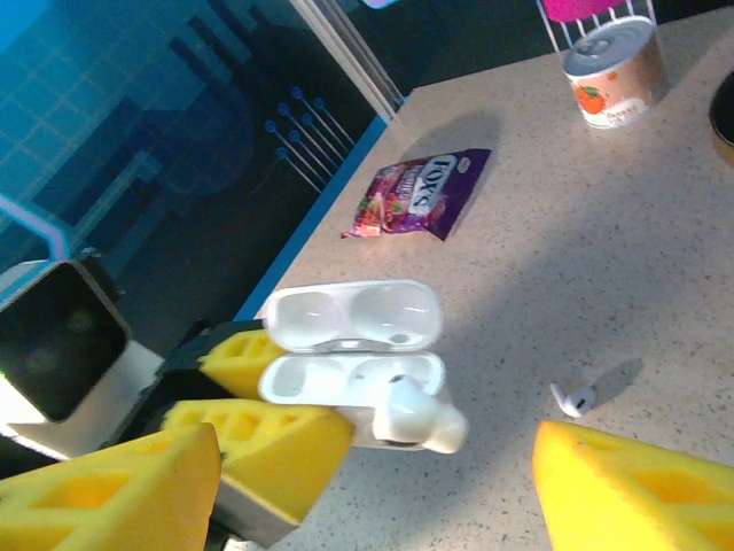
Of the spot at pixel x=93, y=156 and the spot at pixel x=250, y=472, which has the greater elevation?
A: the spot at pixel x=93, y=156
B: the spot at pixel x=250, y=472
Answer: A: the spot at pixel x=93, y=156
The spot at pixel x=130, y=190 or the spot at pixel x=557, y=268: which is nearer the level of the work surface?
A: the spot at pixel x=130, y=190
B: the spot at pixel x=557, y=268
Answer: B: the spot at pixel x=557, y=268
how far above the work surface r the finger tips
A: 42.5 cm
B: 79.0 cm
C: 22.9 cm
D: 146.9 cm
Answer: C: 22.9 cm
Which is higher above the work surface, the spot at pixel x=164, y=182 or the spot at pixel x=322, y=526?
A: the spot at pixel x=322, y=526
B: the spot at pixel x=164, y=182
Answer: B: the spot at pixel x=164, y=182
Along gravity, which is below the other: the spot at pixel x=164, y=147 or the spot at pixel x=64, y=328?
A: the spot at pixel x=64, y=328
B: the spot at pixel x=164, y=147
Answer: B: the spot at pixel x=164, y=147
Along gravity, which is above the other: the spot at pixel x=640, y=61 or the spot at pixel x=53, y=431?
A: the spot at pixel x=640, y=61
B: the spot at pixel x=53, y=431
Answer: B: the spot at pixel x=53, y=431
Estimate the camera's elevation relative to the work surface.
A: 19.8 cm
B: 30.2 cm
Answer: B: 30.2 cm
